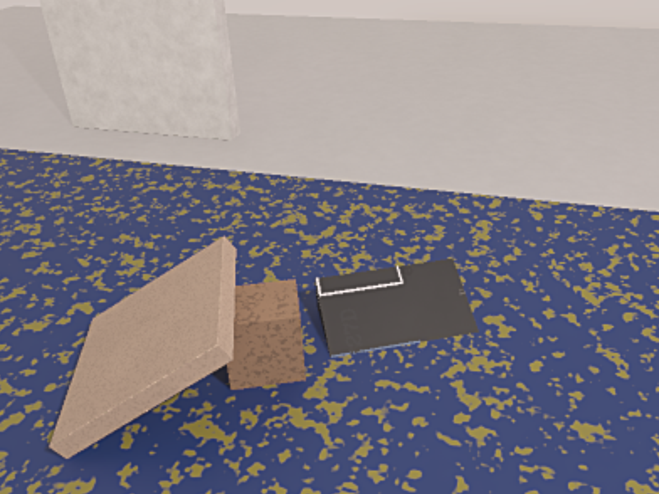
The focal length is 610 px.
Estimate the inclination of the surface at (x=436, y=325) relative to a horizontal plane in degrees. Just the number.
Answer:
24
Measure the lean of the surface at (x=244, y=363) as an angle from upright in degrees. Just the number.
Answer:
0
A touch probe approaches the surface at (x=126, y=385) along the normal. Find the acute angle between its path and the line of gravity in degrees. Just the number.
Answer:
30
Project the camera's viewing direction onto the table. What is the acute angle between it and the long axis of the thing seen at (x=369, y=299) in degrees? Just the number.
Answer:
82
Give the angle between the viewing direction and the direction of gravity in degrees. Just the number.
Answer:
57
